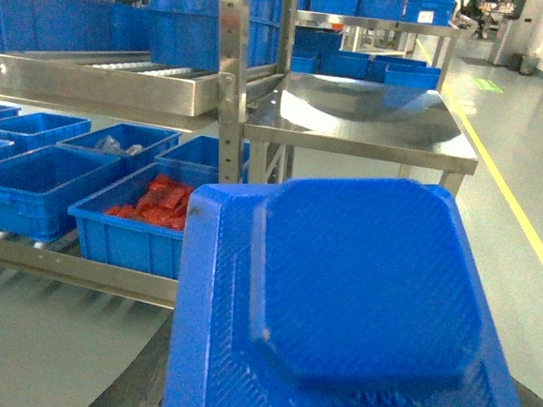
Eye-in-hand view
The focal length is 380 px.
what's the gap in depth from the spot at pixel <278, 345> to the spot at pixel <195, 6>
In inches, please. 42.4 in
what's the gap in depth from the spot at pixel <277, 371> to the spot at pixel <374, 127>
In inches, please. 36.1 in
what's the gap in depth from the spot at pixel <470, 154> to the spot at pixel <66, 228>
In inches, please. 14.0 in
what's the gap in depth from the spot at pixel <259, 223> to the bottom shelf @ <66, 268>
In inches, please. 40.5 in
Roughly how far is the spot at pixel <277, 371> from the bottom shelf @ <66, 268> in the actual scene, in inches? 47.4 in
Could you work out the distance between the spot at pixel <66, 228> and the spot at pixel <374, 127>, in inches? 38.9 in
